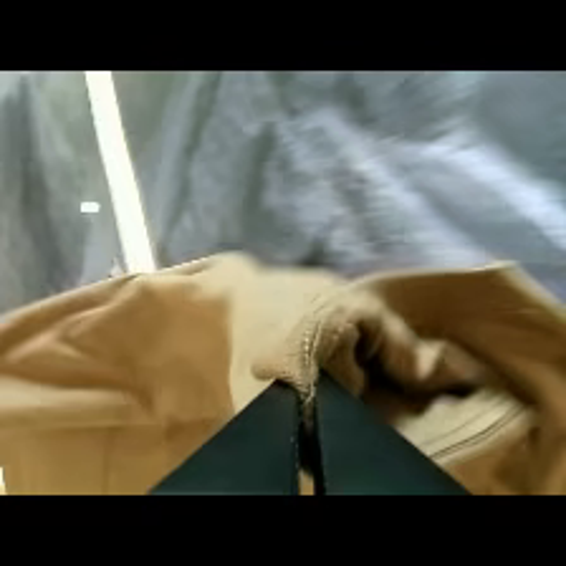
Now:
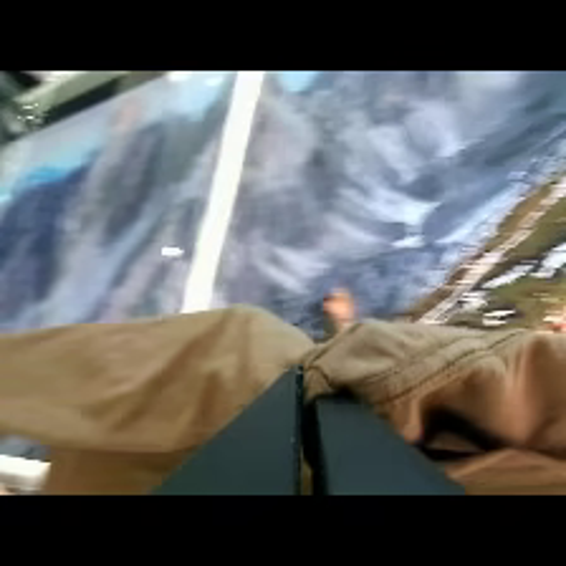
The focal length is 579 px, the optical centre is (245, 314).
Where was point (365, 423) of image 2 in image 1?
on the gripper
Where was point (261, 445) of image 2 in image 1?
on the gripper
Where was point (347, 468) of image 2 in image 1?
on the gripper
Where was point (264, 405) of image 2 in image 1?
on the gripper
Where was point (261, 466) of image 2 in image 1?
on the gripper
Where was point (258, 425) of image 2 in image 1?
on the gripper
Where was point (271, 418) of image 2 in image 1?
on the gripper
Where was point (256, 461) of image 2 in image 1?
on the gripper
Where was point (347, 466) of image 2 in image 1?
on the gripper
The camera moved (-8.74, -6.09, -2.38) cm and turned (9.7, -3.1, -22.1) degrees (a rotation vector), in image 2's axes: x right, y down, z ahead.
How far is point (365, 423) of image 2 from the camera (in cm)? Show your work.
Match in image 1: it moves with the camera, so can't triangulate
Depth ≈ 12.5 cm
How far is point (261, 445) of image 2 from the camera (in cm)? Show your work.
Match in image 1: it moves with the camera, so can't triangulate
Depth ≈ 11.4 cm
